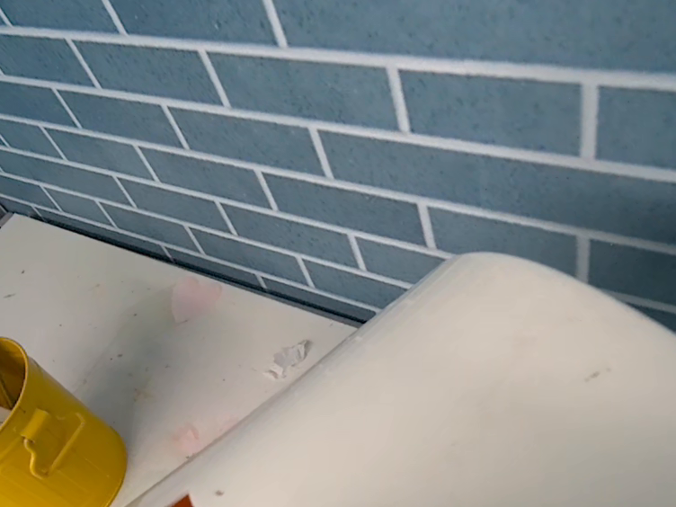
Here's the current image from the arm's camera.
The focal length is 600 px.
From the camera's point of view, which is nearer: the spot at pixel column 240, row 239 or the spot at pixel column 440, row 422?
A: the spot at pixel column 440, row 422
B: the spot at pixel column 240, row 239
A
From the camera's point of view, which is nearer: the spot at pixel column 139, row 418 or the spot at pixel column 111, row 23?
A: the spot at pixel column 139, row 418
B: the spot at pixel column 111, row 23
B
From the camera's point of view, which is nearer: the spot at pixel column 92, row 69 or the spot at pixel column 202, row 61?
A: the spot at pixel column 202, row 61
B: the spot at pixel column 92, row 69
A
